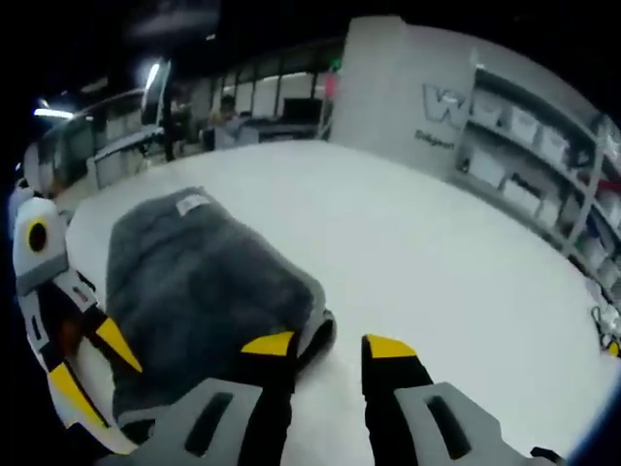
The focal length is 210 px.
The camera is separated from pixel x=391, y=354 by 0.081 m.
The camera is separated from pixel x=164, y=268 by 0.150 m.
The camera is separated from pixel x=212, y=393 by 0.045 m.
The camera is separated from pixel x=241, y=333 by 0.120 m.
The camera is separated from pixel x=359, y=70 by 1.962 m.
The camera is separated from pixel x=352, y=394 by 0.119 m.
